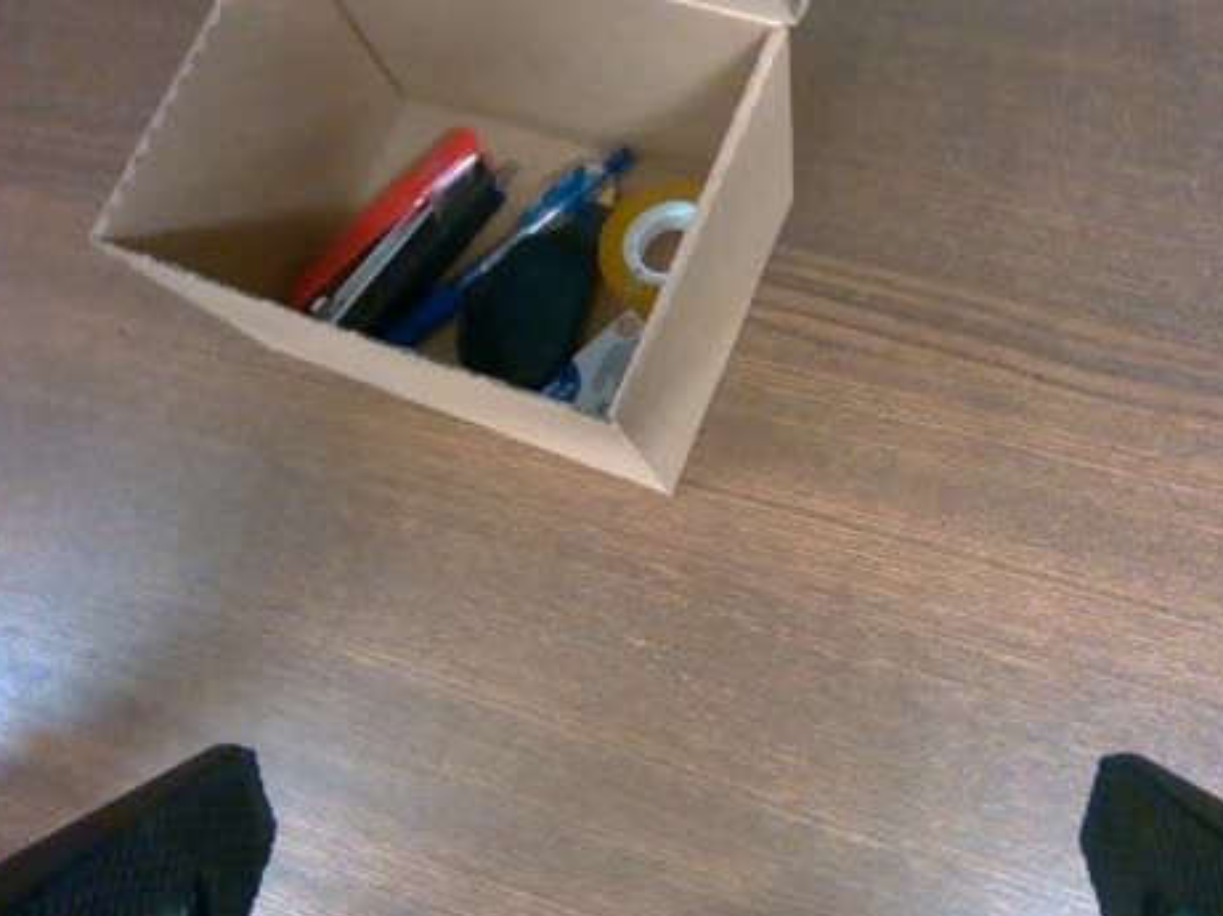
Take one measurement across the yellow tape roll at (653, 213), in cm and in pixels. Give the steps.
Real span: about 4.9 cm
Opposite edges: (617, 295), (663, 184)
Span in the image = sqrt((663 - 617)^2 + (295 - 184)^2) = 120 px
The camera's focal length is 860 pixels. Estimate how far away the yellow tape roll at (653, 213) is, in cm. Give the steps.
Depth = focal length * real span / span in the image = 860 * 4.9 / 120 = 35.1 cm
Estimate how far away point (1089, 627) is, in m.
0.303
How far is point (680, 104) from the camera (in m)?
0.318
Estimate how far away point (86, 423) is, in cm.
38.1
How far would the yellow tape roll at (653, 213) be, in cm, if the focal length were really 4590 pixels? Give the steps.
Depth = focal length * real span / span in the image = 4590 * 4.9 / 120 = 187.4 cm
